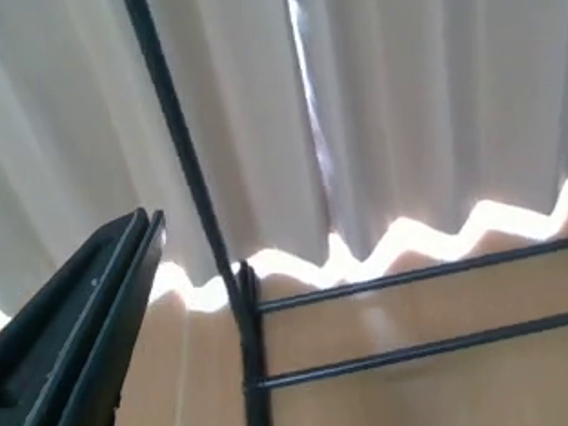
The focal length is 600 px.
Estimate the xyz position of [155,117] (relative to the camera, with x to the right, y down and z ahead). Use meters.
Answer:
(-0.184, -0.138, 0.887)

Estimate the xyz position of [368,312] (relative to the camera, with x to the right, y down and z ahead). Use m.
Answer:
(0.146, 0.171, 1.008)

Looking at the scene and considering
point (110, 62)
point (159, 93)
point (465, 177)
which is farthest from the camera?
point (465, 177)

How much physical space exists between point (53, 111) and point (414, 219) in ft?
2.045

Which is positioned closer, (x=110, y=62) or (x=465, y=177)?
(x=110, y=62)

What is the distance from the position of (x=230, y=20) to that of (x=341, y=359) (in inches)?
21.17

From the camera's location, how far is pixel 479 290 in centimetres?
99.3

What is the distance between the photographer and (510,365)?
86.8 centimetres

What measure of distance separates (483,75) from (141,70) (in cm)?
51.3

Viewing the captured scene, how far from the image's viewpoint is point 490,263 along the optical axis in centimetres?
103.0

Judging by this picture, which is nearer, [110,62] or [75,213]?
[110,62]

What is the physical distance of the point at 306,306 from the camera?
1.049 m

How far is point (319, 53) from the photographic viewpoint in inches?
33.13

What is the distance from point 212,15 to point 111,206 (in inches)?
14.77

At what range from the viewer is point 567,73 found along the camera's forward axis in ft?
2.933

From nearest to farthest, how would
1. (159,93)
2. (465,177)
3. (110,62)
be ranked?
(159,93) → (110,62) → (465,177)

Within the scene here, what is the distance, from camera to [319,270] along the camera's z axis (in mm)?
1090

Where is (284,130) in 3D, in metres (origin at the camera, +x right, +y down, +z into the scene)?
(0.002, -0.127, 0.927)

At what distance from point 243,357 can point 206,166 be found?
314 mm

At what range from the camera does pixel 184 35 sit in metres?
0.857

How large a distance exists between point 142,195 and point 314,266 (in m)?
0.326

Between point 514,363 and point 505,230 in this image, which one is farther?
point 505,230

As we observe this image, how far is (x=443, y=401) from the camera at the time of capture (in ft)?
2.770
